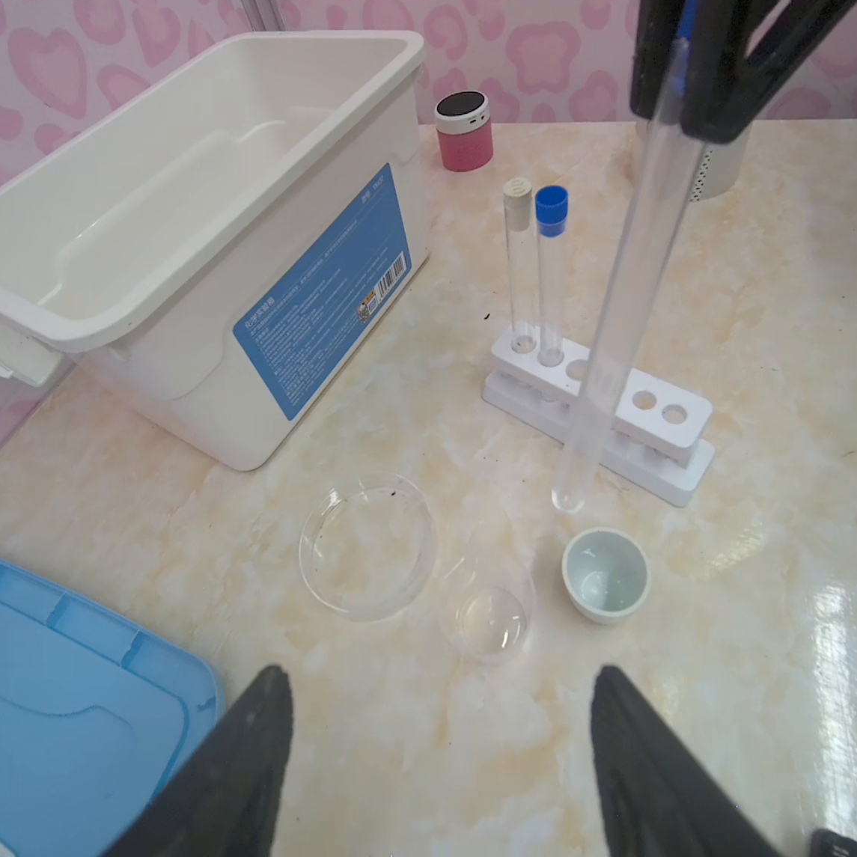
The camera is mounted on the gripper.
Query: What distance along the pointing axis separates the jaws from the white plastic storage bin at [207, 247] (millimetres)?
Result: About 216 mm.
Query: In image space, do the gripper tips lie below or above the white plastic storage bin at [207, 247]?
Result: In the photo, the gripper tips are below the white plastic storage bin at [207, 247].
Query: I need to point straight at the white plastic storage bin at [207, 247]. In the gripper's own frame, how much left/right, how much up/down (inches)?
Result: You'd move 4.6 in to the left and 1.5 in up.
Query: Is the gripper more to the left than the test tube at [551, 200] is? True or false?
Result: True
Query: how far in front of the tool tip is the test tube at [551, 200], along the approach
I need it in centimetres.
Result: Around 19.4 cm to go.
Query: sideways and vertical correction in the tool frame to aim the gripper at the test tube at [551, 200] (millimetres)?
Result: The alignment correction needed for the test tube at [551, 200] in the tool frame is 59 mm to the right and 62 mm up.
